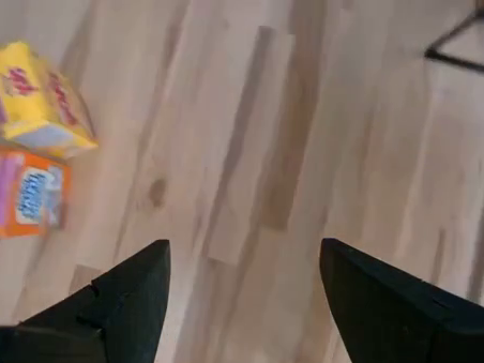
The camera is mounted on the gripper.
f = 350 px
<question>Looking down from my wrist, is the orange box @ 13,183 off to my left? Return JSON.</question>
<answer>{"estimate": true}</answer>
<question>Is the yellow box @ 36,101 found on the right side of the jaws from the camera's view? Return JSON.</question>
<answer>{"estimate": false}</answer>
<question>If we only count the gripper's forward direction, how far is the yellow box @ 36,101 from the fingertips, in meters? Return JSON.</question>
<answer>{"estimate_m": 0.183}</answer>
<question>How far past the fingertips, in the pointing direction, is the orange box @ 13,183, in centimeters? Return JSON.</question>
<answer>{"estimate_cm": 17.0}</answer>
